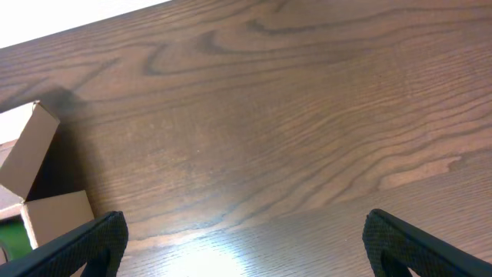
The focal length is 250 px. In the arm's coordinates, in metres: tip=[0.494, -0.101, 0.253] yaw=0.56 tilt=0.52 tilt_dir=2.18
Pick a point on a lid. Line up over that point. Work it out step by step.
Lid: pixel (28, 122)
Where the gripper would land: (249, 179)
Gap right in the picture ≈ -0.272 m
Gap up in the picture ≈ 0.069 m
Picture right, in the arm's axes = (cos(yaw), sin(yaw)) = (cos(0.56), sin(0.56)) = (0.847, 0.531)
Picture up, in the arm's axes = (-sin(yaw), cos(yaw)) = (-0.531, 0.847)
Move = gap right · picture right + gap up · picture up = -0.272 · (0.847, 0.531) + 0.069 · (-0.531, 0.847) = (-0.267, -0.086) m
Target = tip + move = (0.494, -0.101) + (-0.267, -0.086) = (0.227, -0.187) m
Length of the move = √((-0.267)² + (-0.086)²) = 0.281 m
Lined up to begin with (within 0.02 m)? 0.281 ≥ 0.02, so no
